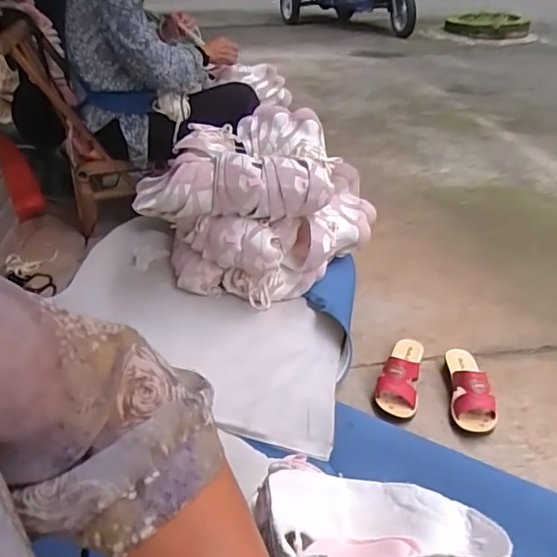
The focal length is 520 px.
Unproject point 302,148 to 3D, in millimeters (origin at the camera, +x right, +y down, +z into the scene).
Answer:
(60, -321, 1287)

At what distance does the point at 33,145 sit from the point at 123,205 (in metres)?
0.318

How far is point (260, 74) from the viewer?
1.584 meters

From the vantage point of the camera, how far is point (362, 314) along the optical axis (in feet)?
4.377

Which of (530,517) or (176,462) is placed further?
(530,517)

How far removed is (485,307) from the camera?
1.323m

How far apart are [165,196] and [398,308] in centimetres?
64.4

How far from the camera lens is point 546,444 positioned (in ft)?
3.295

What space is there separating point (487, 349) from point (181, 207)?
78.4cm

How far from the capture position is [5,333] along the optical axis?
9.13 inches

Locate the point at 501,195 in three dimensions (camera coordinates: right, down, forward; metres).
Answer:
(0.817, -0.302, 1.909)

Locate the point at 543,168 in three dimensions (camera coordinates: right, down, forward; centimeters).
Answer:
(110.0, -45.9, 216.3)

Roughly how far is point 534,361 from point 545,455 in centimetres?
25.6

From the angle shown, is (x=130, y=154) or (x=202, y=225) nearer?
(x=202, y=225)

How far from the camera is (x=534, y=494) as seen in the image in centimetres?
83.7

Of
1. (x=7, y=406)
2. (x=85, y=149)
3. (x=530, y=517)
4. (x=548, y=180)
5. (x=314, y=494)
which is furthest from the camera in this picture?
(x=548, y=180)

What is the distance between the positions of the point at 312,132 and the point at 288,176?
20.7cm

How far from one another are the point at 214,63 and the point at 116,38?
298mm

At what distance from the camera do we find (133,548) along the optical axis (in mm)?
248

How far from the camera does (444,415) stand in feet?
3.475

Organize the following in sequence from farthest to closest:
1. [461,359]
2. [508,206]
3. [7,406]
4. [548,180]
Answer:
[548,180]
[508,206]
[461,359]
[7,406]

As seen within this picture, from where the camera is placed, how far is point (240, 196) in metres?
1.163

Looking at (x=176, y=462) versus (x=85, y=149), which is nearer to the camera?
(x=176, y=462)
